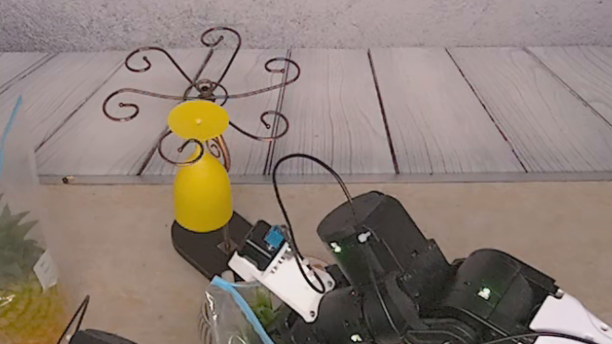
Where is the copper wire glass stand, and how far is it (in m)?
(209, 241), 1.118 m
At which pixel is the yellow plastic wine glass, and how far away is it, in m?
(202, 186), 0.919 m
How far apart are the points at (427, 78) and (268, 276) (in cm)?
63.3
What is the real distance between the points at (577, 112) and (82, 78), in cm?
81.8
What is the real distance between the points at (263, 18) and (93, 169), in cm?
43.9
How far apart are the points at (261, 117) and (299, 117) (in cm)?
33.7
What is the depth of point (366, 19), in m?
1.045
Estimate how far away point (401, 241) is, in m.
0.524
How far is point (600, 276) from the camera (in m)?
1.100
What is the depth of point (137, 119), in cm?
85.5
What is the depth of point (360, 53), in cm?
108.7
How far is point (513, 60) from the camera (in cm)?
110.0
